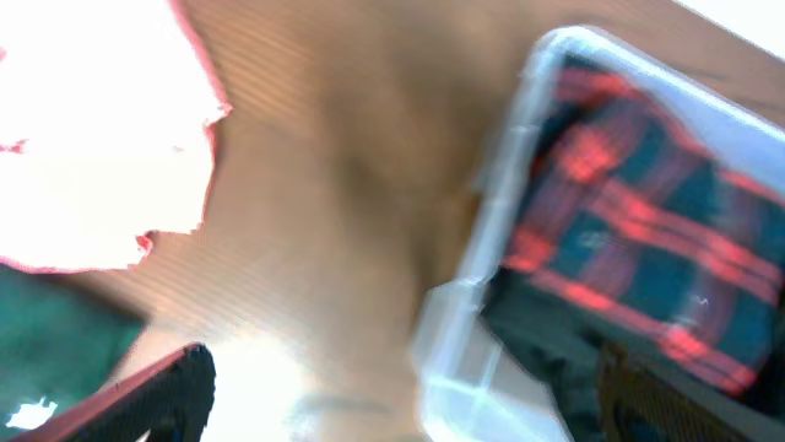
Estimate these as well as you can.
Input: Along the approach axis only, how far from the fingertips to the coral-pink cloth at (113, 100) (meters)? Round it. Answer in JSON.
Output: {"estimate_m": 0.23}
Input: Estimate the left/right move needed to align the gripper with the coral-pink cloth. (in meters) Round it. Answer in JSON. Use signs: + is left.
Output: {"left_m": 0.21}
